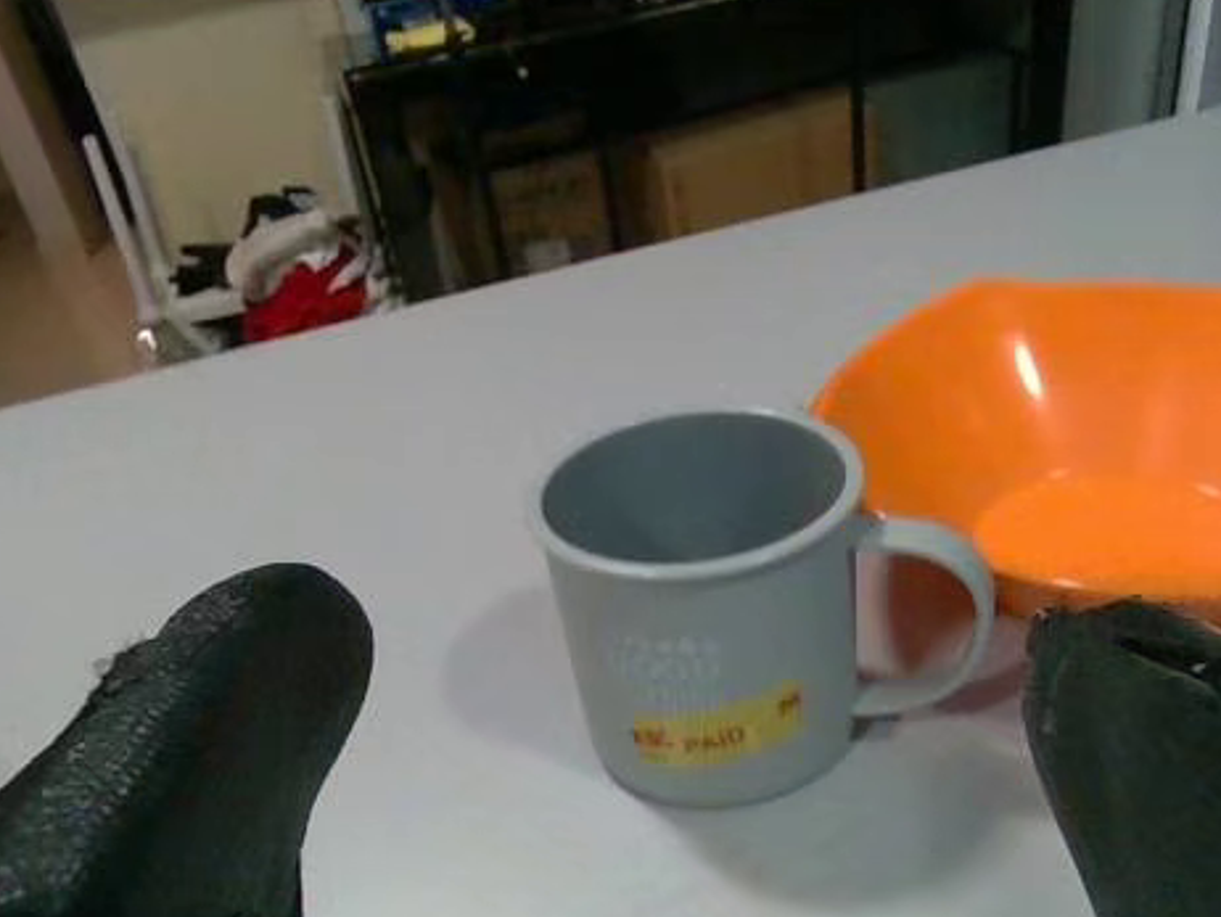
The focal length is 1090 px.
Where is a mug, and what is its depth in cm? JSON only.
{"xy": [712, 601], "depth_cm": 23.9}
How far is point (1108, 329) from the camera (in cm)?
37.9
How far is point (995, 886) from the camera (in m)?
0.248
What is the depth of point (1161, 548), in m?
0.335
